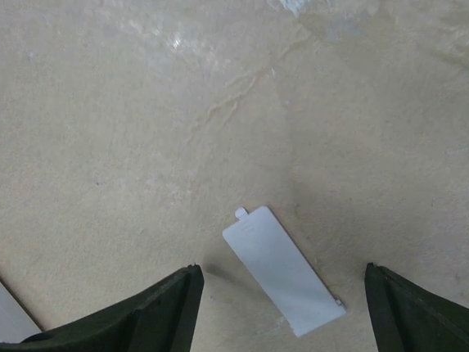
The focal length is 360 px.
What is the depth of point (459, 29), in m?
0.121
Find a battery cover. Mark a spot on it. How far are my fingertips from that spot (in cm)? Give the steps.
Where the fingertips would meet: pixel (283, 264), depth ≈ 14.8 cm
Battery cover: pixel (282, 269), depth ≈ 15.6 cm
Forward = object depth − fingertip depth = 15.6 − 14.8 = 0.8 cm
Right of the fingertips ≈ 0.0 cm
Down from the fingertips ≈ 0.4 cm
Total distance = √(forward² + right² + down²) = √(0.8² + 0.0² + 0.4²) = 0.9 cm
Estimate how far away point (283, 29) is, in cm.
12.7
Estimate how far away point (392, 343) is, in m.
0.110
